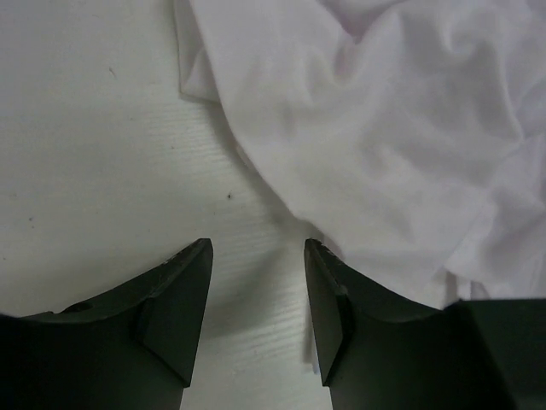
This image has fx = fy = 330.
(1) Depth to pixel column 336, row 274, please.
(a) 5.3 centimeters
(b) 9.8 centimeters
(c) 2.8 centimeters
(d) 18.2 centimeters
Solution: b
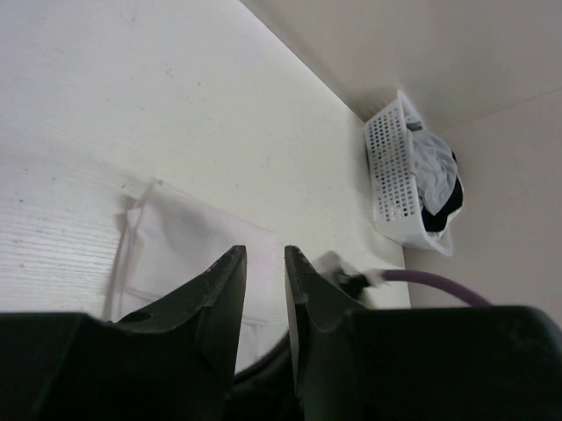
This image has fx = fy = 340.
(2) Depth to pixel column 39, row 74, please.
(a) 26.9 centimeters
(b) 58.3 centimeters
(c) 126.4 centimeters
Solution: a
